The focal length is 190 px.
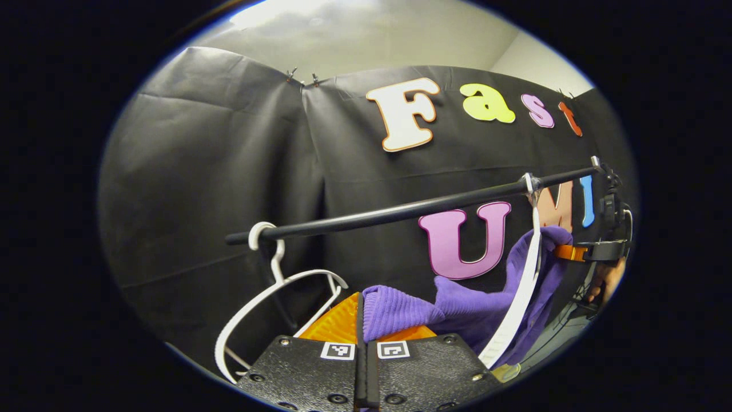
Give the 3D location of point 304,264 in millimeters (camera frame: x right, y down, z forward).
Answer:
(-167, 170, 456)

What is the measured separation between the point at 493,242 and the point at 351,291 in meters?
0.51

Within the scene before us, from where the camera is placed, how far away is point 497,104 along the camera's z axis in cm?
45.1

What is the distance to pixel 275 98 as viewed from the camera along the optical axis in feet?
1.49

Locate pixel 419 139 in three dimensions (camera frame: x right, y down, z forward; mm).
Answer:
(175, -260, 542)

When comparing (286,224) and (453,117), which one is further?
(453,117)

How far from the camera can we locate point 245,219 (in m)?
0.31

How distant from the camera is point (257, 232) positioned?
7.13 inches

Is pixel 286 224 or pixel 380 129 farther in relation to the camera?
pixel 380 129

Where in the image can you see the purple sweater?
[457,306]

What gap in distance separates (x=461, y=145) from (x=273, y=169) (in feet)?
1.87

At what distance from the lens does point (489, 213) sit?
1.617ft

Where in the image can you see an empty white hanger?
[269,297]

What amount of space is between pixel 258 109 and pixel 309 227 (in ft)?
1.56

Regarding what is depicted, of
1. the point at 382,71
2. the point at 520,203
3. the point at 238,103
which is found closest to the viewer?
the point at 238,103

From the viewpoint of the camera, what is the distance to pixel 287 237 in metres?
0.19

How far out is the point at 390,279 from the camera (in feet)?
1.78

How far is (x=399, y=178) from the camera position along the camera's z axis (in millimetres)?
565
